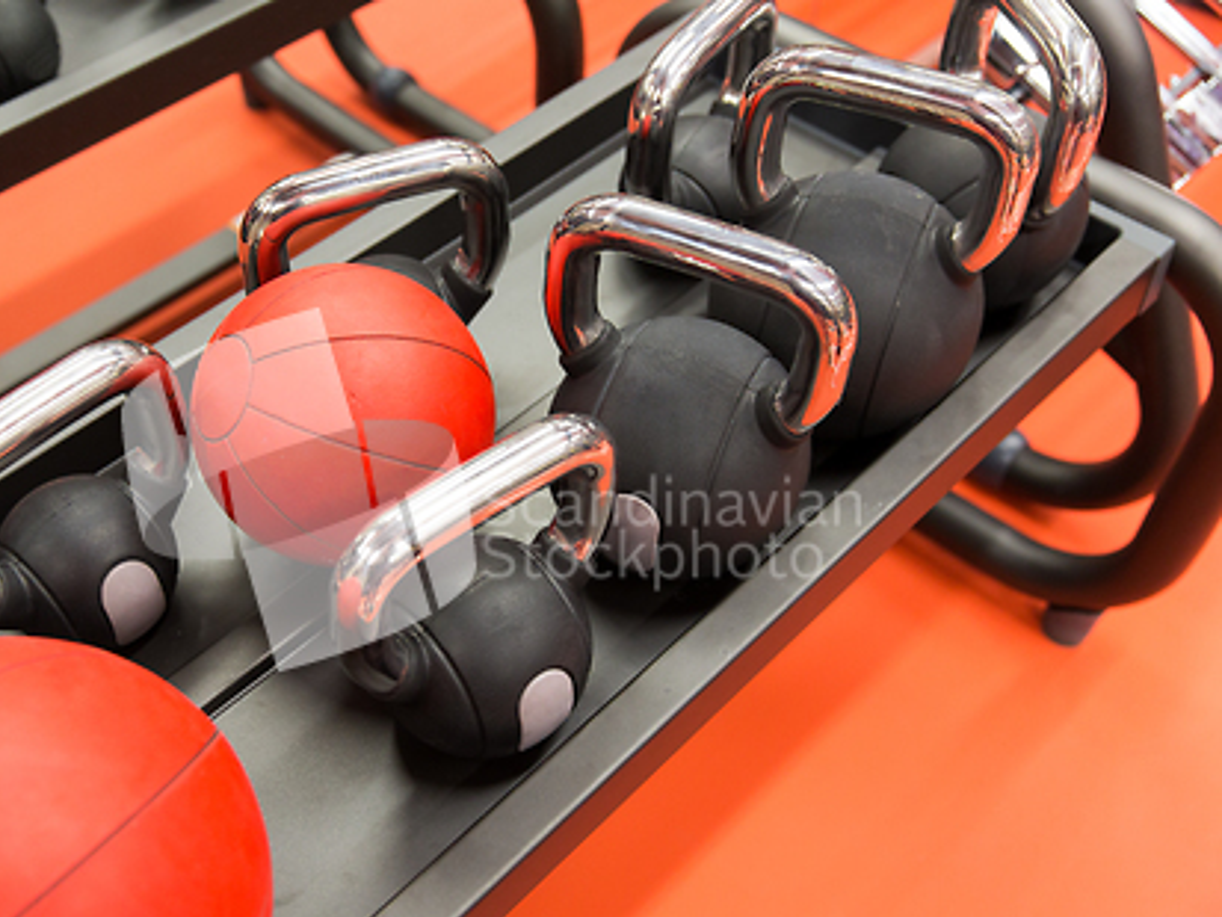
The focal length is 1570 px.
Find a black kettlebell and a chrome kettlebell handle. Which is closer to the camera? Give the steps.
Black kettlebell: at (883, 226), depth ≈ 103.9 cm
Chrome kettlebell handle: at (714, 264), depth ≈ 91.7 cm
Compare the depths: 91.7 < 103.9
Closer to the camera: chrome kettlebell handle
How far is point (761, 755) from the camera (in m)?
1.46
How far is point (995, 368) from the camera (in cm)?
112.7
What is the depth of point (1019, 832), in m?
1.40
